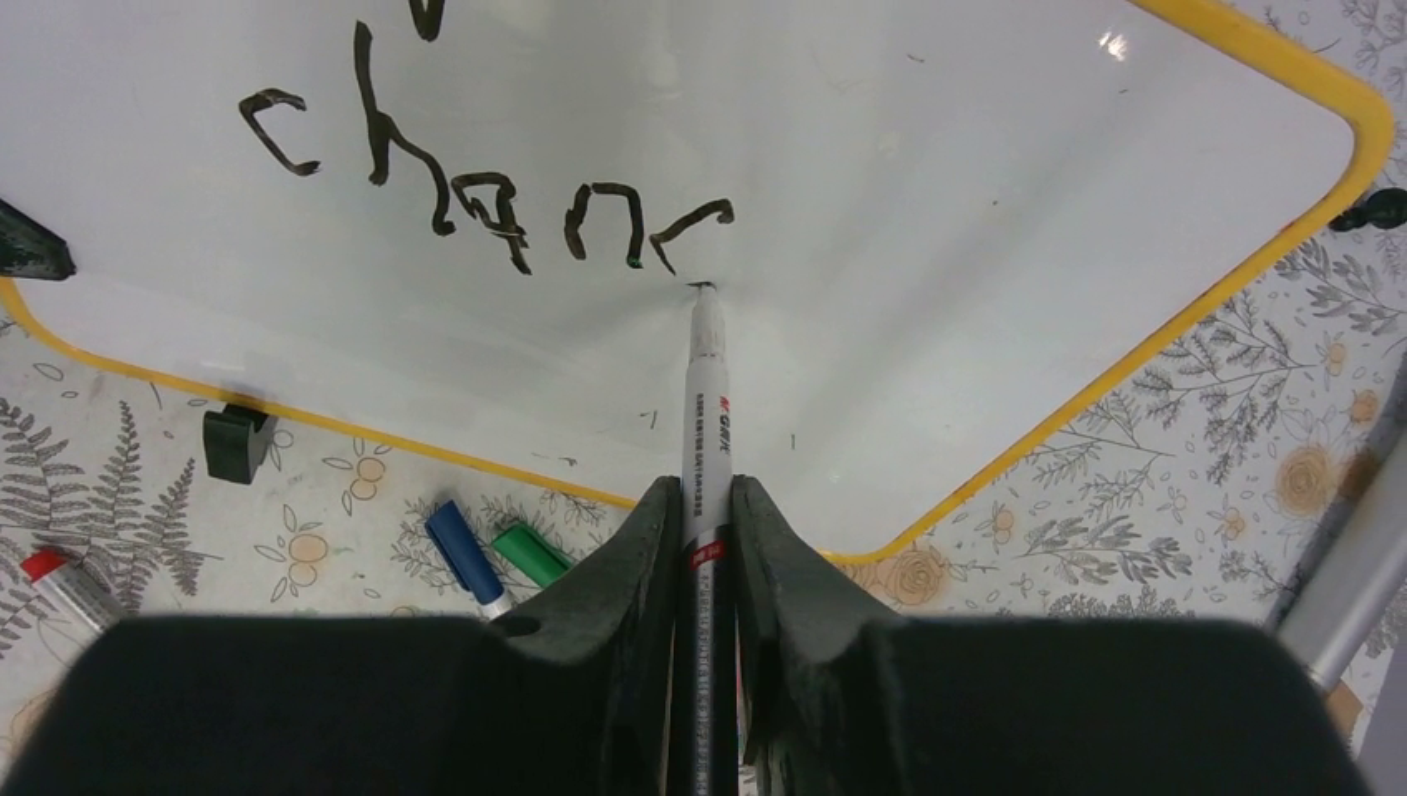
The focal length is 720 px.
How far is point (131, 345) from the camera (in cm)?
21.6
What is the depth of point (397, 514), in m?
0.271
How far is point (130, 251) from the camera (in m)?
0.187
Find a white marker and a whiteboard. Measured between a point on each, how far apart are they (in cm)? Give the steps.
White marker: at (705, 664), depth ≈ 10.7 cm
Whiteboard: at (994, 169), depth ≈ 15.4 cm
Gap in the image plane ≈ 10.9 cm
Depth gap = 15.4 - 10.7 = 4.7 cm
Straight-line distance = sqrt(gap in the image plane^2 + depth gap^2) = sqrt(10.9^2 + 4.7^2) = 11.9 cm
